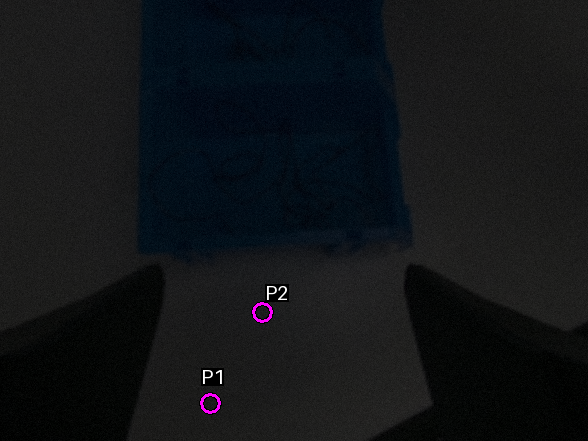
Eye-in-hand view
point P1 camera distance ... 0.401 m
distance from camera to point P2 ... 0.421 m
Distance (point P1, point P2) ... 0.101 m
